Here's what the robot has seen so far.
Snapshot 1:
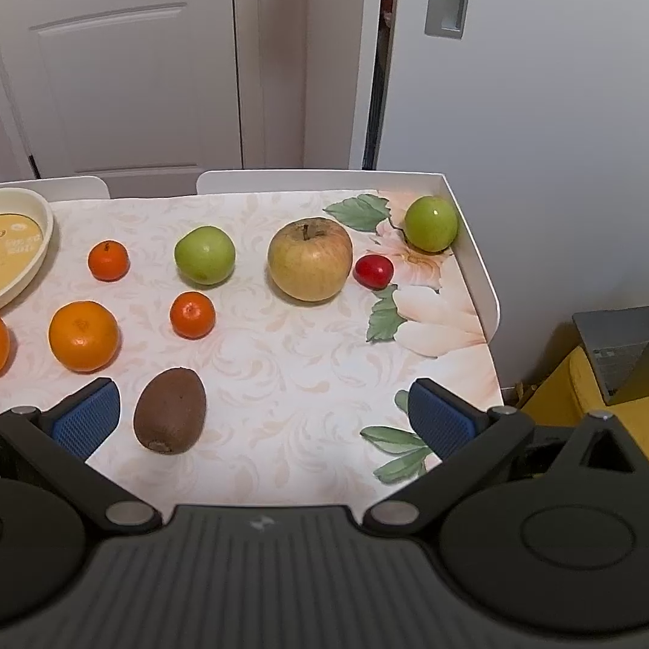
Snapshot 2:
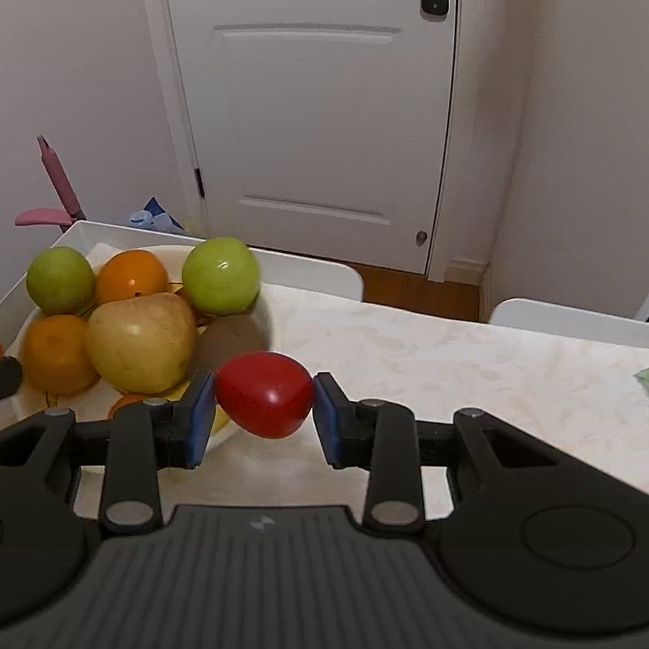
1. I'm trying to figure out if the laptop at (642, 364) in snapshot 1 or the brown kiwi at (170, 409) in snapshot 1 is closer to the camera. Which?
The brown kiwi.
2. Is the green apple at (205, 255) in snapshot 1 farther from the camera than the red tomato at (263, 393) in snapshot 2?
Yes.
